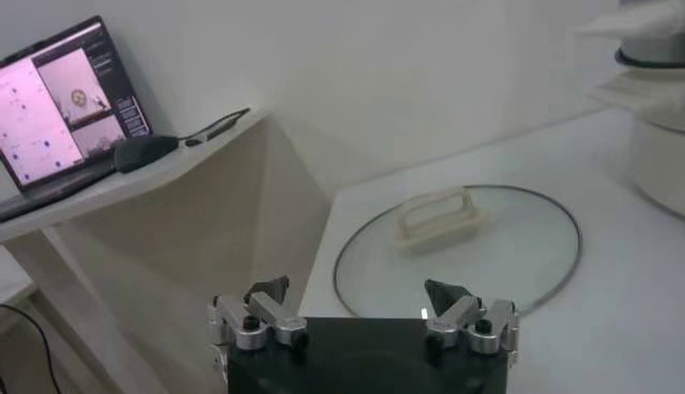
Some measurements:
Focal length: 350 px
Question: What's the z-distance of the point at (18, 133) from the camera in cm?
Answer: about 70.9 centimeters

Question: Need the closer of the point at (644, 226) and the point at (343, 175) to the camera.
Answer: the point at (644, 226)

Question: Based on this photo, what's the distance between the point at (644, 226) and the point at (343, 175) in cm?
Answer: about 48.8 centimeters

